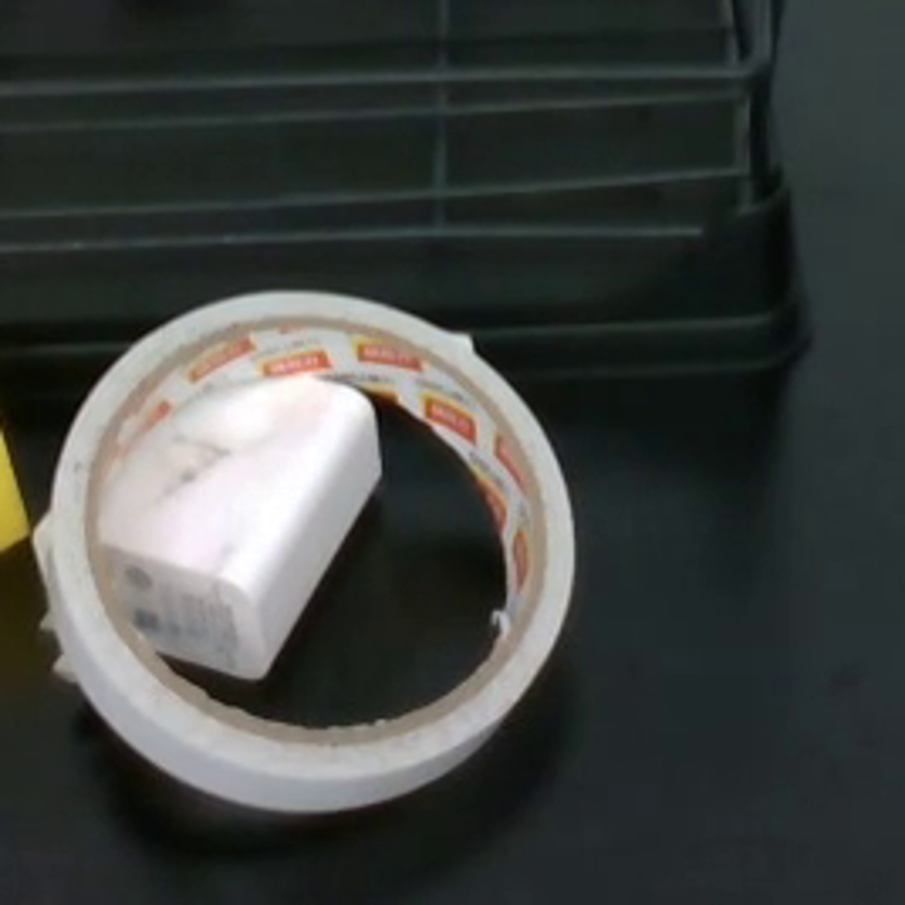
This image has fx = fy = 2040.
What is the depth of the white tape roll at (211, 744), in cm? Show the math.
True span ≈ 9.4 cm
Edge pixels: (58, 470), (554, 636)
Apparent span = √((554 - 58)² + (636 - 470)²) = 523 px
Distance = focal length × true span / apparent span = 2040 × 9.4 / 523 = 36.7 cm
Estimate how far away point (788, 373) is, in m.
0.434
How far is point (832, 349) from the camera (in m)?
0.440
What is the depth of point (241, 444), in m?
0.392
